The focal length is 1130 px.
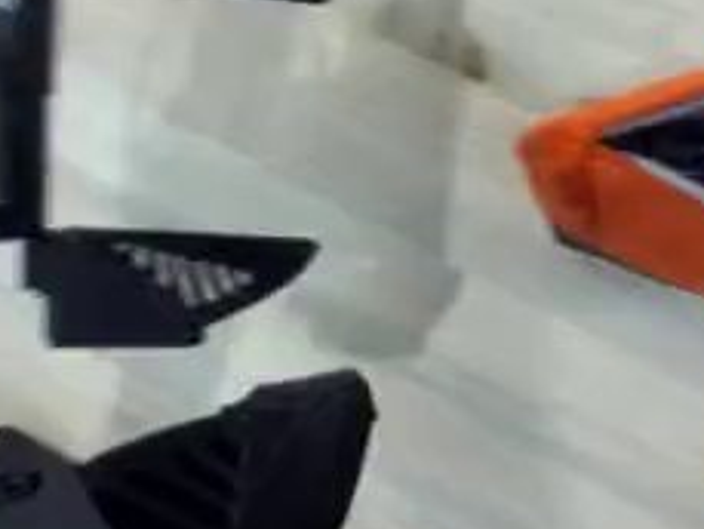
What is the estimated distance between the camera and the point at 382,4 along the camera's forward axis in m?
0.63

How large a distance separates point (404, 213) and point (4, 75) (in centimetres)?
25.4

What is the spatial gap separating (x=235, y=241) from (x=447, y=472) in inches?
7.81

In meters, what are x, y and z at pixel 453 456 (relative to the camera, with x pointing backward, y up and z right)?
(-0.590, -0.101, 0.053)

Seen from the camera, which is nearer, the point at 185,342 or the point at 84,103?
the point at 185,342

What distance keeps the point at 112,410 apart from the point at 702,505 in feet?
1.12

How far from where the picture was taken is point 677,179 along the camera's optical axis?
45.5cm

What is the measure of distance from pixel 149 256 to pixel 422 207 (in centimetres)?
20.1

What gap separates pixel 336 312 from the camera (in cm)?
62.7

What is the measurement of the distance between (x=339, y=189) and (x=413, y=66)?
0.255 feet

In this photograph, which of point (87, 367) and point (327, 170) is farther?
point (87, 367)

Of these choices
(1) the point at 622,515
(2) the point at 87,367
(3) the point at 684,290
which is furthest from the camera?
(2) the point at 87,367

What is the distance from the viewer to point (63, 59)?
2.367 ft

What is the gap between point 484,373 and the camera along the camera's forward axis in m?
0.58

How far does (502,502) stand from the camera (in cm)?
57.5

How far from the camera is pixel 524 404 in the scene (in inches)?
22.60

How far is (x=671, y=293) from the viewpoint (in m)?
0.54

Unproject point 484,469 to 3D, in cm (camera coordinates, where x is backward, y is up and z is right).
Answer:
(-58.1, -10.6, 6.8)

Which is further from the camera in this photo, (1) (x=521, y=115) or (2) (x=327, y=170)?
(2) (x=327, y=170)

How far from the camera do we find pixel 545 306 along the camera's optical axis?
1.880 feet

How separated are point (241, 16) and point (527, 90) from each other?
0.580ft

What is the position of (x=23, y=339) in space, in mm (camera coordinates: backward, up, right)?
(-716, -45, -186)

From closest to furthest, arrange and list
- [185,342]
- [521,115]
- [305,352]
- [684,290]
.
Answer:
[185,342] < [684,290] < [521,115] < [305,352]
